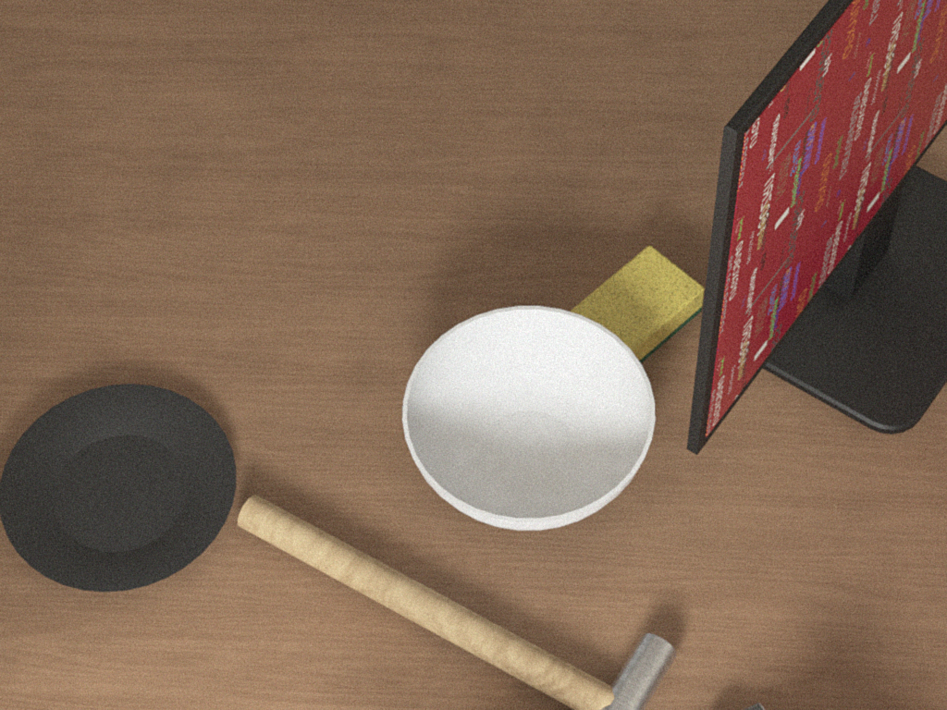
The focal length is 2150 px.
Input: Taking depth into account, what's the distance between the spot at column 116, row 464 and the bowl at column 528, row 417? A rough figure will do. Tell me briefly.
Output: ~0.3 m
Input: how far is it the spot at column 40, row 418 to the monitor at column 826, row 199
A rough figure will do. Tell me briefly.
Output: It's about 0.6 m.
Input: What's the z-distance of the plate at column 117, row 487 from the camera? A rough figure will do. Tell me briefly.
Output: The depth is 1.5 m.
